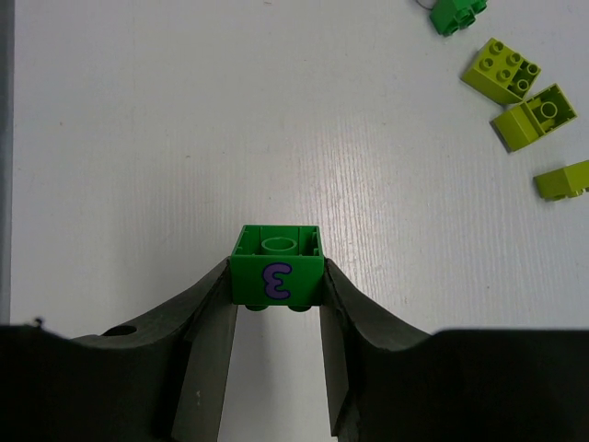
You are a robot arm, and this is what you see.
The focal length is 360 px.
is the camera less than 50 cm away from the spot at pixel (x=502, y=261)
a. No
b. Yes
b. Yes
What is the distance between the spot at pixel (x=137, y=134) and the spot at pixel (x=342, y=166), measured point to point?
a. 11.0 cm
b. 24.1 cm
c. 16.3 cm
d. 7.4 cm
c. 16.3 cm
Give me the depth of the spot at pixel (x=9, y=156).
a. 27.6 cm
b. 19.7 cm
a. 27.6 cm
